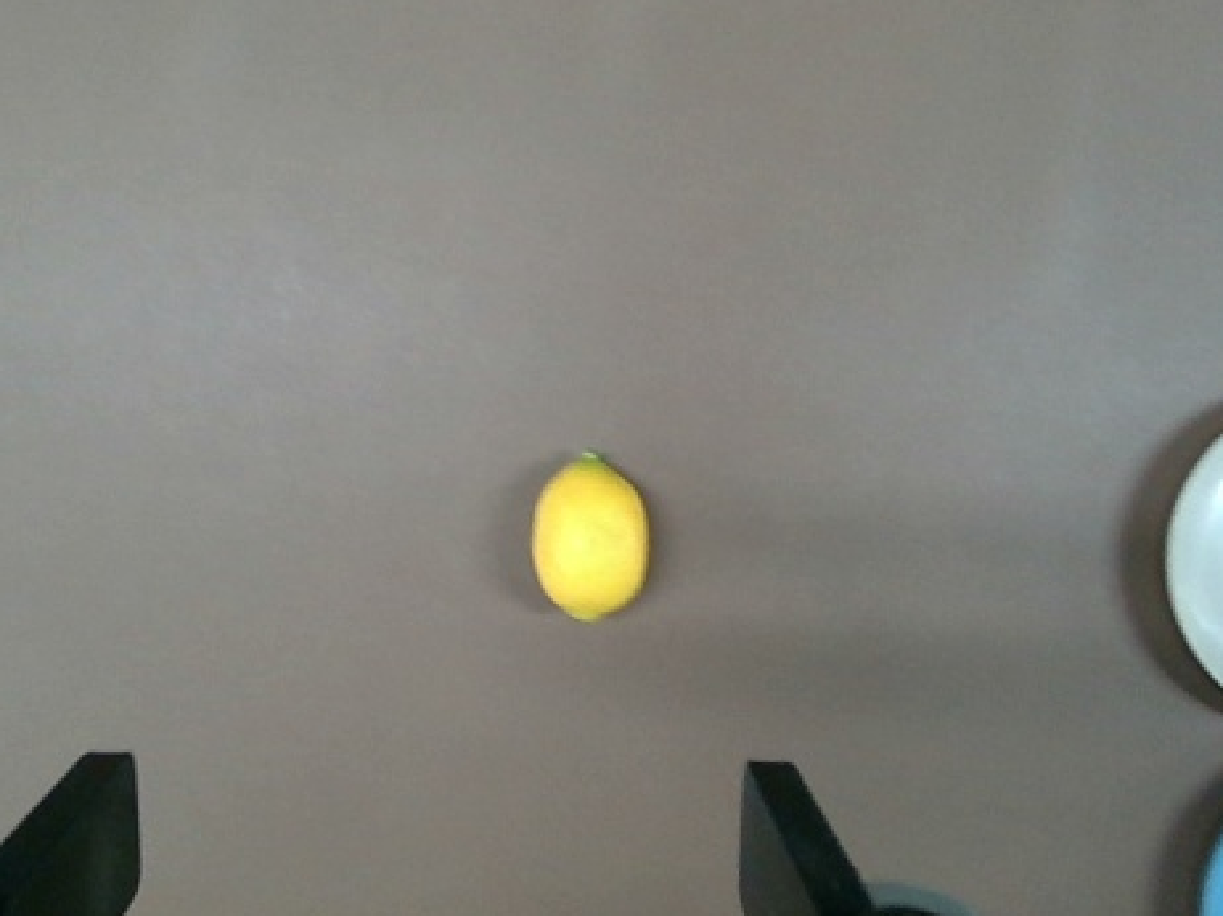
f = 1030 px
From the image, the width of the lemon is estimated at 6.2 cm.
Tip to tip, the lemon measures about 9.2 cm.
